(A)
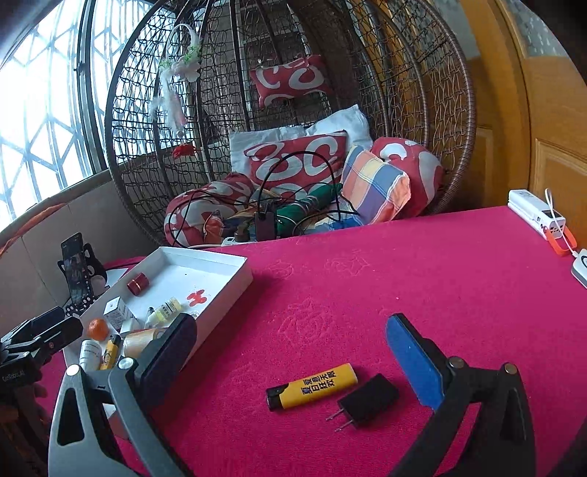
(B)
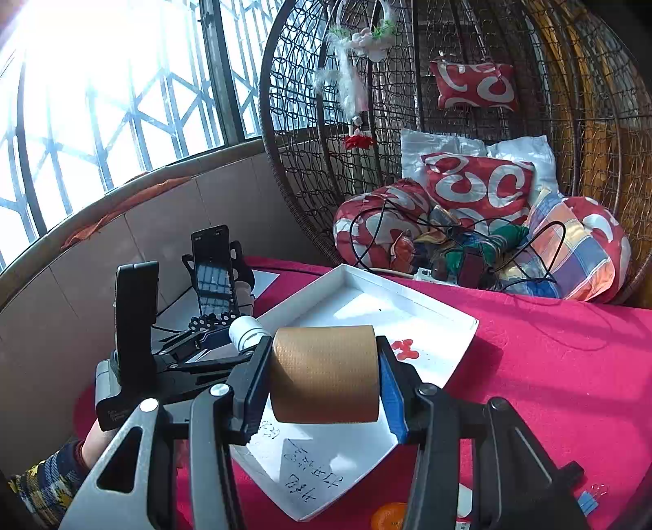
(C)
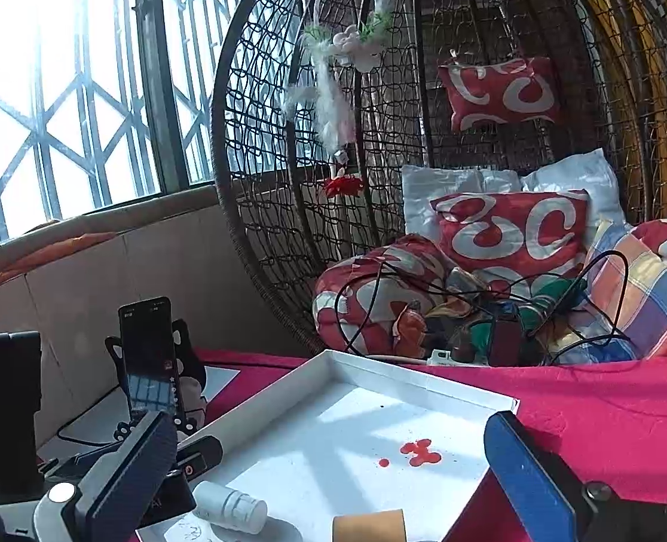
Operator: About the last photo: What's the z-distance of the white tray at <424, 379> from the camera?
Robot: 14.5 inches
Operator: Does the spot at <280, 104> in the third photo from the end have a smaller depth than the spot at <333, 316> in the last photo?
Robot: no
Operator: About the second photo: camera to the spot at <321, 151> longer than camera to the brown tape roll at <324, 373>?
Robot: yes
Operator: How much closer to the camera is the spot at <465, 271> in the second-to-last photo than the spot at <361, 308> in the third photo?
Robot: 5.4 inches
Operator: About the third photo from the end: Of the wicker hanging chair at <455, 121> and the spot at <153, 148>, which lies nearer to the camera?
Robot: the wicker hanging chair at <455, 121>
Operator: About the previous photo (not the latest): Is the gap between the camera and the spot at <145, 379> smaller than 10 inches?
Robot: yes
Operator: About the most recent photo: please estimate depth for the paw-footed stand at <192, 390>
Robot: 16.5 inches
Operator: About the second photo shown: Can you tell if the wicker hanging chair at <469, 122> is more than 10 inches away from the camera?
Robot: yes
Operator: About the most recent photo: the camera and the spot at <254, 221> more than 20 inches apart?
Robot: yes
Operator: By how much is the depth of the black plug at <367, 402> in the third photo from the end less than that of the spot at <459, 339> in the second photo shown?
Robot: 6.3 inches
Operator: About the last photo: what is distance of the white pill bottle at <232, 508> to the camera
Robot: 9.4 inches
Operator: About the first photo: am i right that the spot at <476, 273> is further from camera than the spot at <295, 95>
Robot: no
